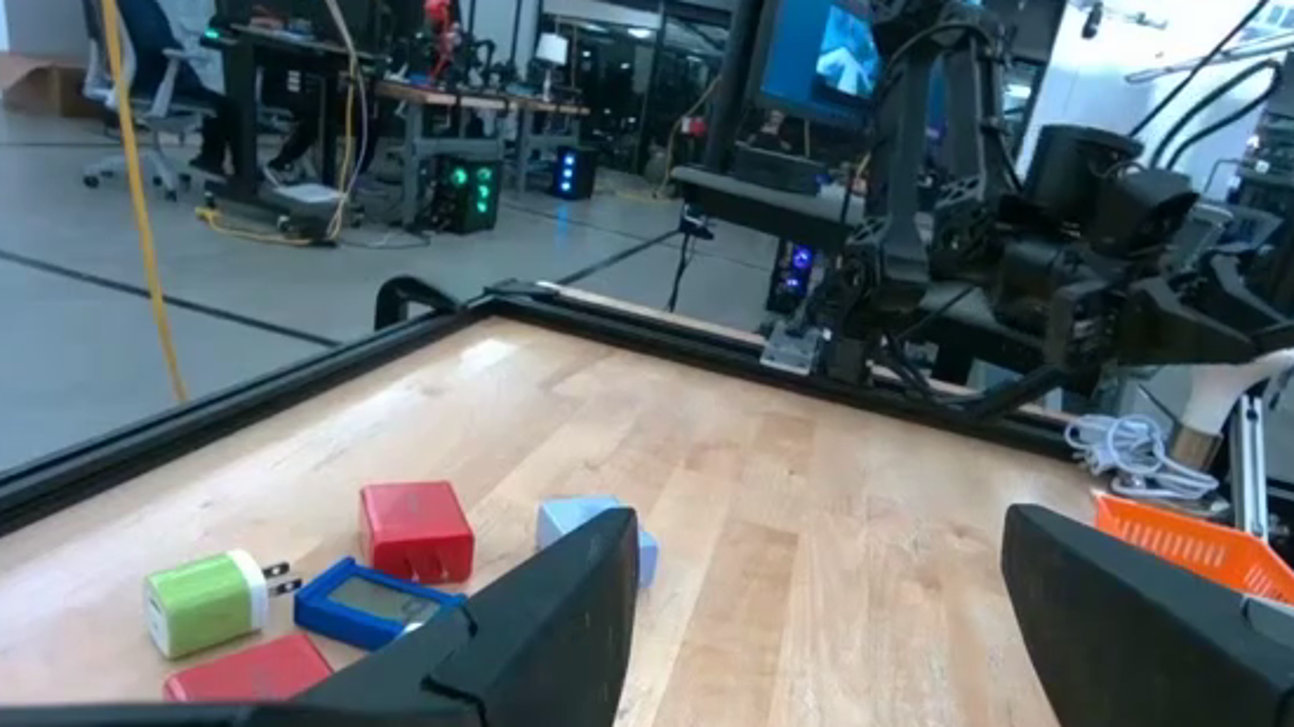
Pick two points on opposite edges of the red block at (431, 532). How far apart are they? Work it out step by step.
True span ≈ 5.1 cm
Endpoints: (361, 532), (471, 532)
Span in the image = 471 − 361 = 110 px
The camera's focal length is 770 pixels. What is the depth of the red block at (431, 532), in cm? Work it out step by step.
Depth = focal length × true span ÷ span in the image = 770 × 5.1 ÷ 110 = 35.7 cm
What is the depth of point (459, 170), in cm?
420.3
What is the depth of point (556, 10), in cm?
463.2
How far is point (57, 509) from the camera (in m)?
0.362
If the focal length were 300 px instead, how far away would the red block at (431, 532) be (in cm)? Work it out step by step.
Depth = focal length × true span ÷ span in the image = 300 × 5.1 ÷ 110 = 13.9 cm
